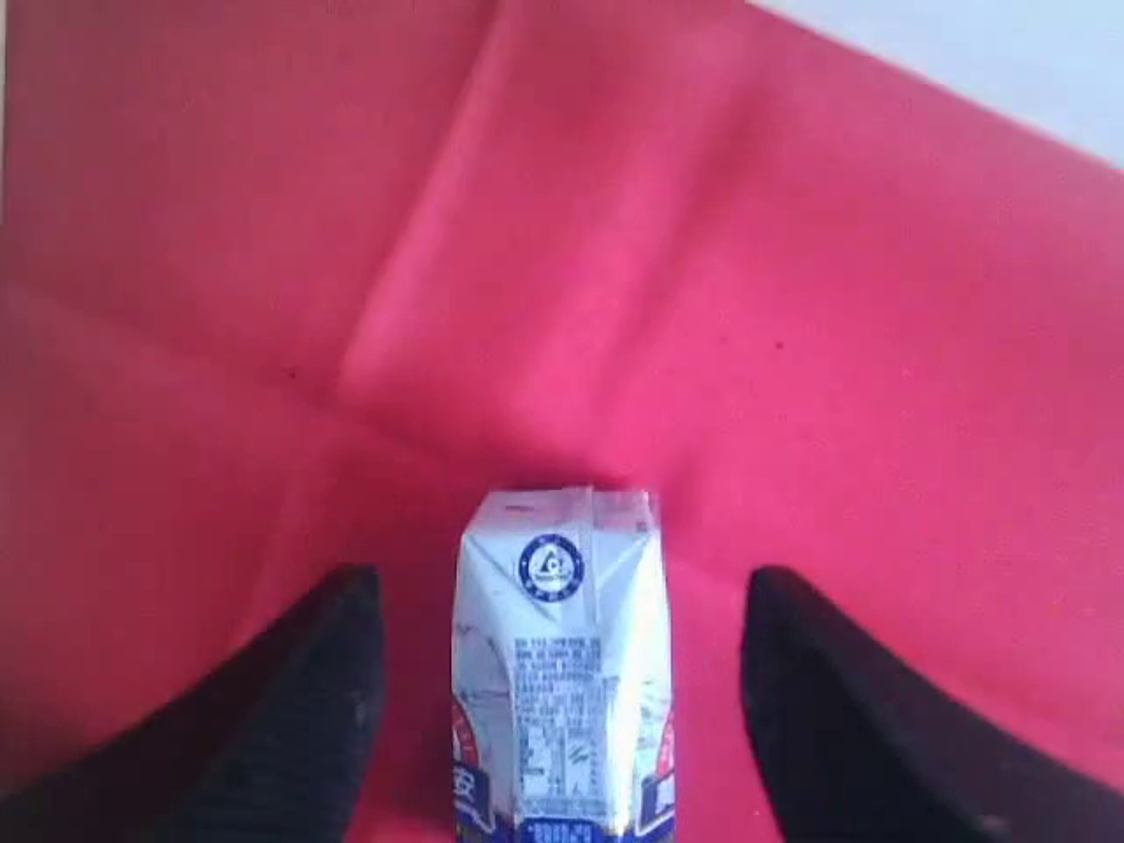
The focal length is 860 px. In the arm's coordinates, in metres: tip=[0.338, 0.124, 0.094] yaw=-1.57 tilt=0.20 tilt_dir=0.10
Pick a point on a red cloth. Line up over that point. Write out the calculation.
Red cloth: at (357, 264)
Spot straight below the gripper: (566, 452)
Gap right in the image ~ -0.055 m
Gap up in the image ~ 0.047 m
Image right, in the arm's axes = (cos(yaw), sin(yaw)) = (cos(-1.57), sin(-1.57)) = (0.001, -1.000)
Image up, in the arm's axes = (-sin(yaw), cos(yaw)) = (1.000, 0.001)
Move = gap right * image right + gap up * image up = -0.055 * (0.001, -1.000) + 0.047 * (1.000, 0.001) = (0.047, 0.055) m
Goal = tip + move = (0.338, 0.124) + (0.047, 0.055) = (0.385, 0.179) m
Distance to move = sqrt(0.047**2 + 0.055**2) = 0.072 m
Already lined up (within 0.02 m)? 0.072 >= 0.02, so no
